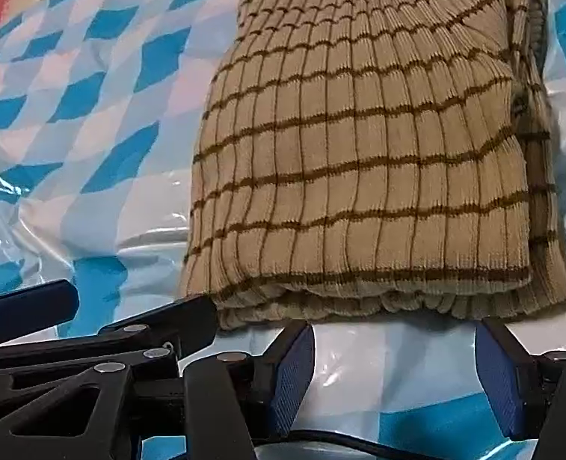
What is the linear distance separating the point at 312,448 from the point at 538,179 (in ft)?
0.440

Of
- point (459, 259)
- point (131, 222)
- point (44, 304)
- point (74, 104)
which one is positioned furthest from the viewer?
point (74, 104)

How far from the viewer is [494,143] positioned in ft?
0.657

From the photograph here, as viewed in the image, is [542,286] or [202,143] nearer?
[542,286]

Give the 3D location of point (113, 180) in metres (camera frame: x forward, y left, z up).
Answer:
(0.364, 0.116, 0.031)

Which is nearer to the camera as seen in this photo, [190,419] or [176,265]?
[190,419]

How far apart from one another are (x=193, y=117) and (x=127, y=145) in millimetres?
61

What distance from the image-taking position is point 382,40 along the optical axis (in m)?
0.253

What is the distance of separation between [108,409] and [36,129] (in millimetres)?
467

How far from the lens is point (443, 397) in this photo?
0.195 meters

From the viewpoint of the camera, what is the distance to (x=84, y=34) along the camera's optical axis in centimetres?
55.1

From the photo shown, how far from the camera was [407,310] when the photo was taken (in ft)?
0.724

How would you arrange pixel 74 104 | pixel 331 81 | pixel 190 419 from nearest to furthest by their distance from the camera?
pixel 190 419 < pixel 331 81 < pixel 74 104

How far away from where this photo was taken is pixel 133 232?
0.319 meters

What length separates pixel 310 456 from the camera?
0.197m

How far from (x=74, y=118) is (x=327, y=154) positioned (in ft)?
1.050

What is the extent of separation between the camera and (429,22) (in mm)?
248

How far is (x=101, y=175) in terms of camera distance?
1.243ft

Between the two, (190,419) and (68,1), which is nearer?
(190,419)

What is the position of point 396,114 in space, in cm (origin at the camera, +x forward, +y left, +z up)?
(23.0, -4.8, 4.9)

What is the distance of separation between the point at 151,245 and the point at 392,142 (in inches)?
6.20

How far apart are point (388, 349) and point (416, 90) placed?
0.110 metres

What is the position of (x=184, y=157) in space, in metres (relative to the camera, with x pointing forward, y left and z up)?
(0.341, 0.062, 0.044)
